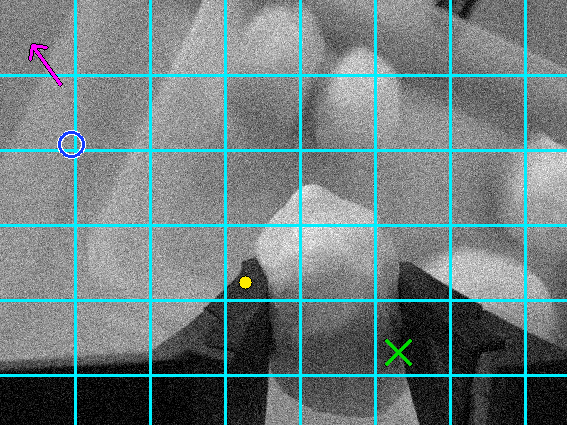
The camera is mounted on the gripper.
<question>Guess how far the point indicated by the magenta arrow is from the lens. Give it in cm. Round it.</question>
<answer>approx. 25 centimetres</answer>
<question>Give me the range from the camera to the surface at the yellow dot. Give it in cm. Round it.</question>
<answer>approx. 9 centimetres</answer>
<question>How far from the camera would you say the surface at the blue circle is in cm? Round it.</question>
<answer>approx. 25 centimetres</answer>
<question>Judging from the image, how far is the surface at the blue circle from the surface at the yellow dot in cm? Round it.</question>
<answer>approx. 21 centimetres</answer>
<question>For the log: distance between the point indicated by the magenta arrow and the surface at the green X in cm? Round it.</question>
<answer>approx. 28 centimetres</answer>
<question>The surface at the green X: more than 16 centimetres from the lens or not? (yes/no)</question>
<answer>no</answer>
